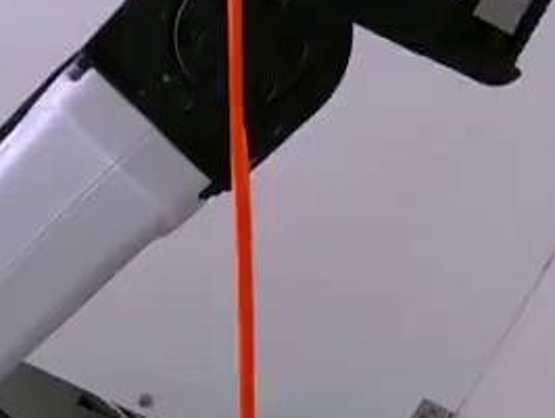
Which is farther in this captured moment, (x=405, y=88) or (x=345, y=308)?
(x=345, y=308)

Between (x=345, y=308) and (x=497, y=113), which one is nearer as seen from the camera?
(x=497, y=113)

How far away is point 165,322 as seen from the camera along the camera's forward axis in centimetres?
84.6

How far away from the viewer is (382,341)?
85.1 centimetres

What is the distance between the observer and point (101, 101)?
0.230 metres

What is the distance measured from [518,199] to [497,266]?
0.232ft

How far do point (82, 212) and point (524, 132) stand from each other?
24.70 inches

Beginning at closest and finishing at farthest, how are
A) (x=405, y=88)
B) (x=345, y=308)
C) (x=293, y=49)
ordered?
(x=293, y=49)
(x=405, y=88)
(x=345, y=308)

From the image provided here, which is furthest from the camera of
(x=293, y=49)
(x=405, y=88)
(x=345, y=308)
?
(x=345, y=308)

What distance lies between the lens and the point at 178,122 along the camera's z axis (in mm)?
228

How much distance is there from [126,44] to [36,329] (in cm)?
10.2

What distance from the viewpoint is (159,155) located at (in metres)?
0.233

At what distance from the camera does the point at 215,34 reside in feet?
0.695

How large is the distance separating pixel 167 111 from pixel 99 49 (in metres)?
0.026

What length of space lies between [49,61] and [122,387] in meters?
0.346

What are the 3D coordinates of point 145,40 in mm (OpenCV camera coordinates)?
(-36, -46, 221)

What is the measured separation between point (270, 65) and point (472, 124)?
0.608m

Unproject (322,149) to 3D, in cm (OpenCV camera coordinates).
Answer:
(4.3, -5.8, 79.8)

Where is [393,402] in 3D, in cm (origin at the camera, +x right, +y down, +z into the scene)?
(12.1, 20.2, 86.9)

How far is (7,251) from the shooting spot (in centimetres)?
25.6

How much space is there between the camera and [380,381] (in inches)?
33.96

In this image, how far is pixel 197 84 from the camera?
0.732 ft
